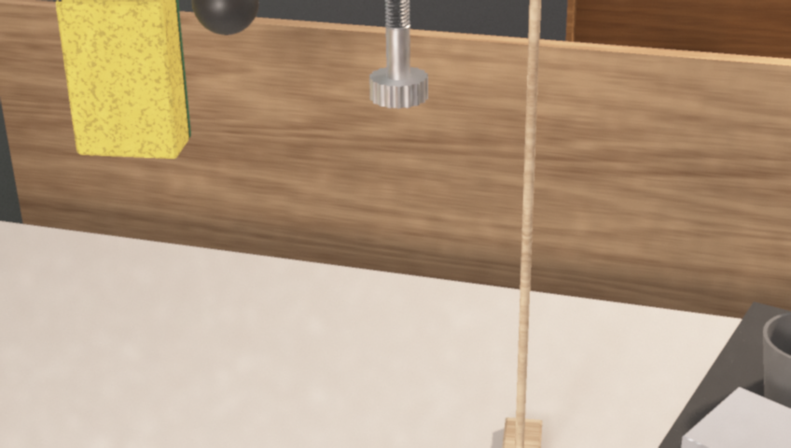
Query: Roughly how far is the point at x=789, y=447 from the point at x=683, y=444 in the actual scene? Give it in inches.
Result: ~2.9 inches.
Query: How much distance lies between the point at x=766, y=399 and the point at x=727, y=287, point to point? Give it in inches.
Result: ~19.2 inches.
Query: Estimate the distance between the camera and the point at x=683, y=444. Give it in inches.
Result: ~34.5 inches.
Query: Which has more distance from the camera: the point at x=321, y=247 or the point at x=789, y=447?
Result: The point at x=321, y=247.
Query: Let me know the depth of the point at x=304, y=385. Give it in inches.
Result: ~41.9 inches.
